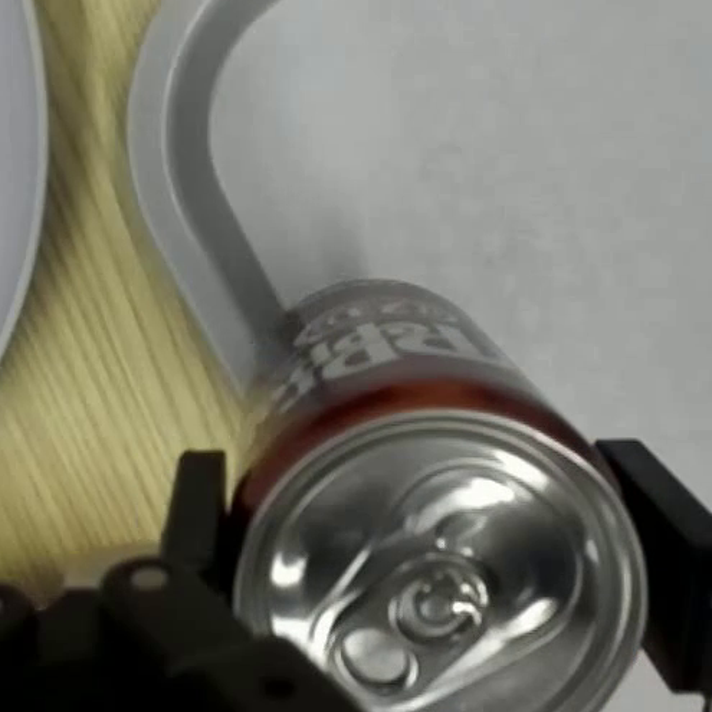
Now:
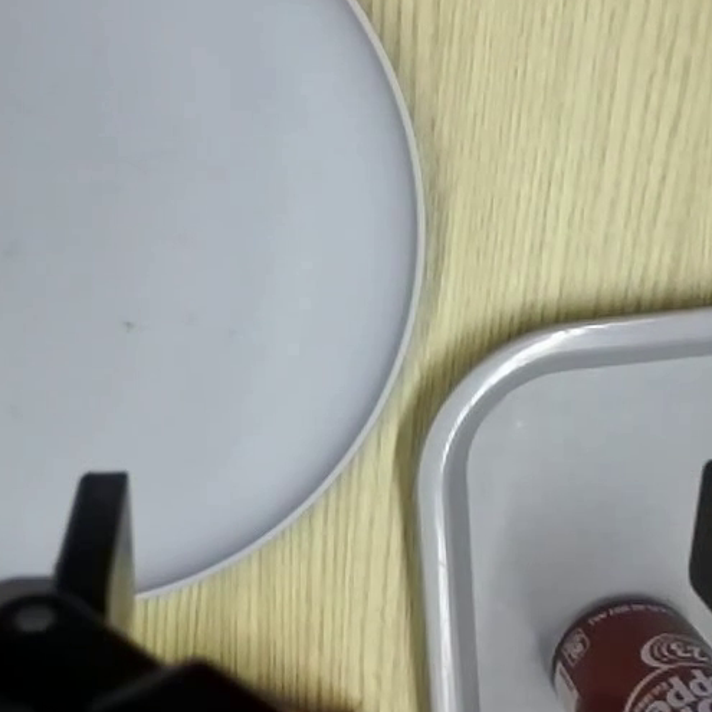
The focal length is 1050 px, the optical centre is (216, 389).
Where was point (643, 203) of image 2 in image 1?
out of view
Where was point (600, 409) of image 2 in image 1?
[361, 27]
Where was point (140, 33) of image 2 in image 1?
out of view
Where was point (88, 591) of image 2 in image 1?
on the gripper
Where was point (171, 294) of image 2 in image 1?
out of view
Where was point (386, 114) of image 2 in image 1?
out of view
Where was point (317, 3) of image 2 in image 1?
out of view
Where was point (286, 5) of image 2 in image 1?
out of view
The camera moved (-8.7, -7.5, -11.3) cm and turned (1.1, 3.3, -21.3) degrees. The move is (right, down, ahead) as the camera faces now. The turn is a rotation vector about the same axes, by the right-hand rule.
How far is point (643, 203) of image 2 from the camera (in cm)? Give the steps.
Same point in image 1: out of view, so can't triangulate
Depth ≈ 35.9 cm
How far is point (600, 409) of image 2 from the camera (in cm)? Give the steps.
Same point in image 1: (361, 27)
Lens distortion: small
Corrected for the turn = (361, 27) rotated by (-1.1, -3.3, 21.3) degrees = (416, 117)
Shift in y = 117 − 409 = -292 px
Pixels from centre = 117 − 389 = -272 px
Depth = (focal length × move down − pixels from centre × move ahead) ÷ shift = (1050 × (-7.5) − (-272) × (-11.3)) ÷ (-292) = (-7875 − 3073.6) ÷ (-292) = -10948.6 ÷ (-292) = 37.5 cm
